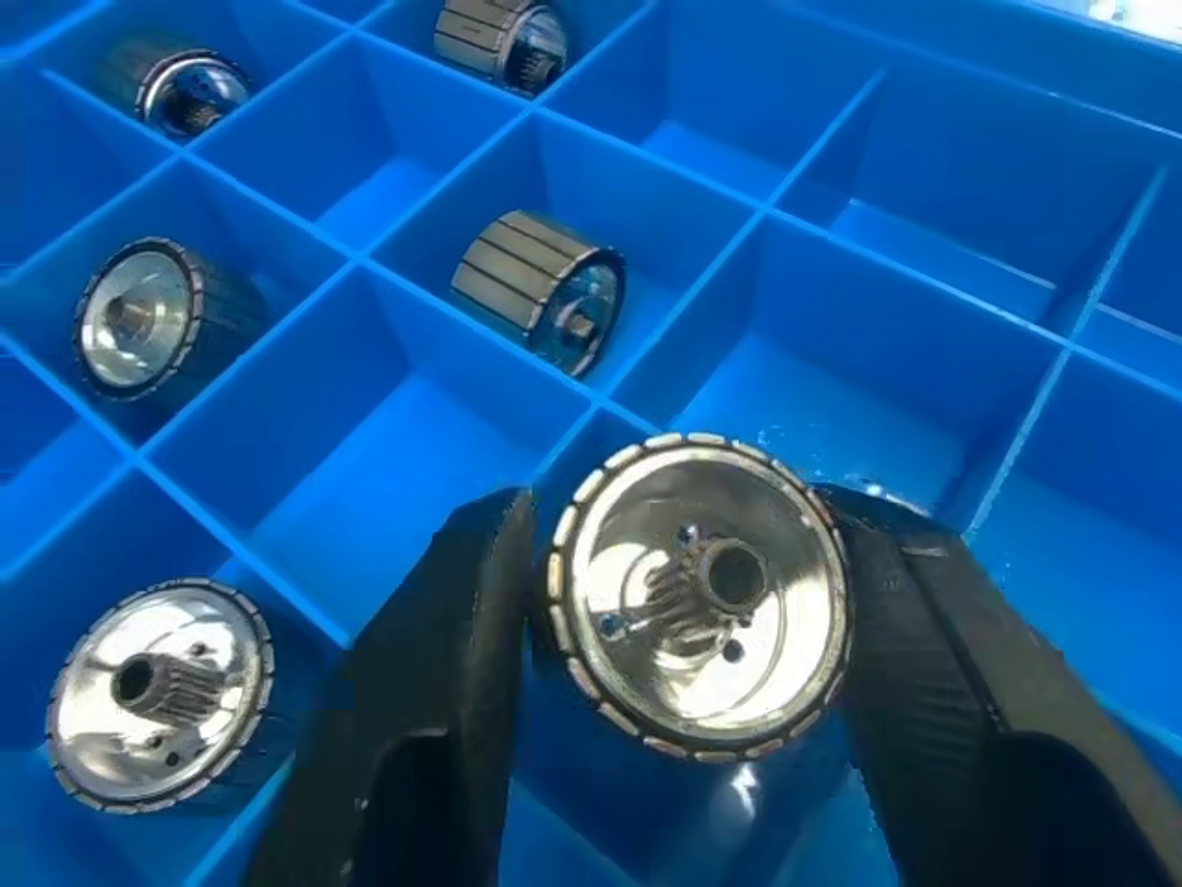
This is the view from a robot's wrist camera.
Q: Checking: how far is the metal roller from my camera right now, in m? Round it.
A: 0.09 m
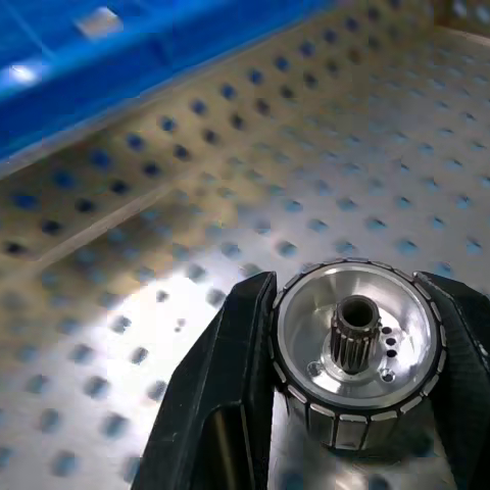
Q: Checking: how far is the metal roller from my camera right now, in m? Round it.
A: 0.07 m
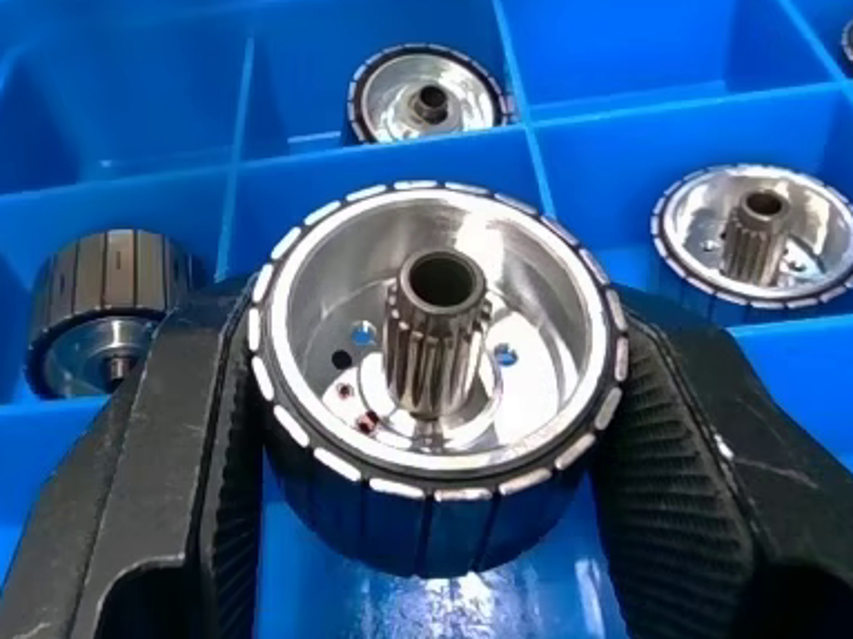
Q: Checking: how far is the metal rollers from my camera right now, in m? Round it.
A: 0.08 m
